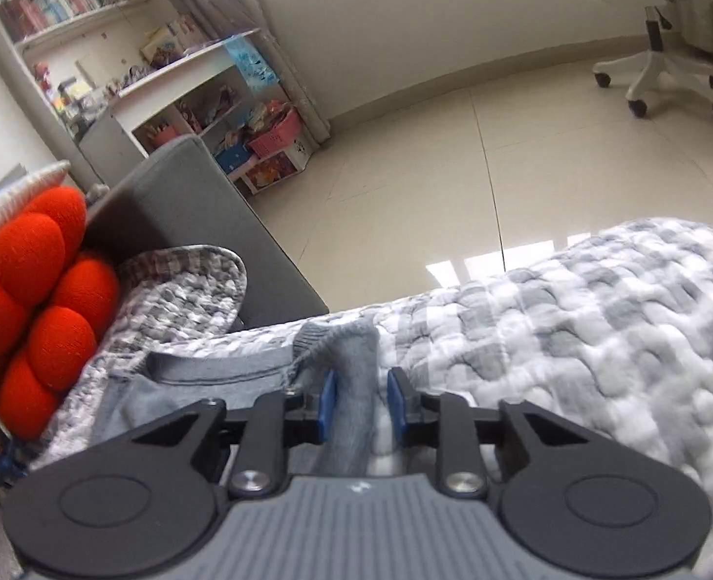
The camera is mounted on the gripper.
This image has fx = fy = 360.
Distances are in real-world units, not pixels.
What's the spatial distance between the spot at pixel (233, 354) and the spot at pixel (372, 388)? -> 13.8 cm.
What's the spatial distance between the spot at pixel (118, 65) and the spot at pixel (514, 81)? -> 181.4 cm.
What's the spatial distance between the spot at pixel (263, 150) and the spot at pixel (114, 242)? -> 122.6 cm.
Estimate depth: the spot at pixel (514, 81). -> 131.9 cm.
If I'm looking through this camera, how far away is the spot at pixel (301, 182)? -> 158.4 cm.
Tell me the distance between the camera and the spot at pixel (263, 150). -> 157.5 cm.
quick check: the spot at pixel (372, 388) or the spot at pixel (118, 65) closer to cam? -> The spot at pixel (372, 388).
